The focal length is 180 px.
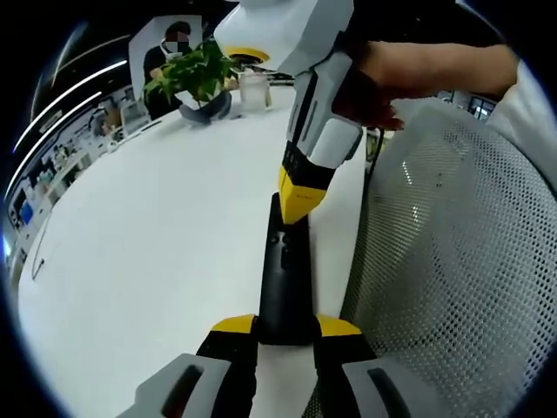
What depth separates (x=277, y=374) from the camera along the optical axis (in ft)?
0.32

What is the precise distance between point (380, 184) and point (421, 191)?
0.08m

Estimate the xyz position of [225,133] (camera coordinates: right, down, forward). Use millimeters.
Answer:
(-153, -225, 391)

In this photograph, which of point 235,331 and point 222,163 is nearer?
point 235,331

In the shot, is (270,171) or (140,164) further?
(140,164)

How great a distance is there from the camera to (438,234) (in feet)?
0.35

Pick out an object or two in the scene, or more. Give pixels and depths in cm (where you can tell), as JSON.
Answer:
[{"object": "white table", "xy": [148, 226], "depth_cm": 19.2}, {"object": "long black remote", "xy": [284, 279], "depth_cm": 13.3}, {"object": "potted plant", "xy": [196, 78]}, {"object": "glass jar", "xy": [252, 87]}]

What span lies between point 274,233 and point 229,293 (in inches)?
2.55

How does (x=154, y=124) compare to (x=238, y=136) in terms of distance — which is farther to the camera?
(x=154, y=124)

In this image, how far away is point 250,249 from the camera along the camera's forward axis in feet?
0.57

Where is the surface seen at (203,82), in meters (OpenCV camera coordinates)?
(-0.272, -0.459, 0.407)

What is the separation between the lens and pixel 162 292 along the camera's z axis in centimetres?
13.7

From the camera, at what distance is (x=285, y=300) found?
123 millimetres

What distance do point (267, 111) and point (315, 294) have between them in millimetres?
591

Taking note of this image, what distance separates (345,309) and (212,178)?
0.25m

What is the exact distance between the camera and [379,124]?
116mm

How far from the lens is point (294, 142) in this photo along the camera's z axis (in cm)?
12.9

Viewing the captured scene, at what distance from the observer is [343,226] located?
0.622ft
